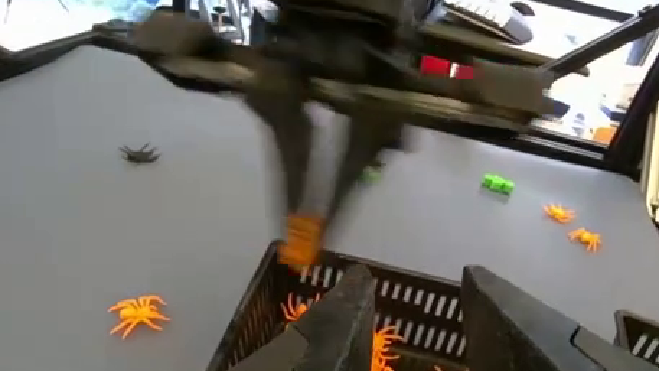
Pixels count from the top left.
farther-by the surface at (395, 176) vs the surface at (408, 3): 33.0 cm
measured depth of the surface at (69, 348): 25.4 cm
the surface at (147, 306) camera range: 28.6 cm
the surface at (36, 26) observed depth: 300.0 cm
the surface at (600, 9) camera distance: 300.4 cm
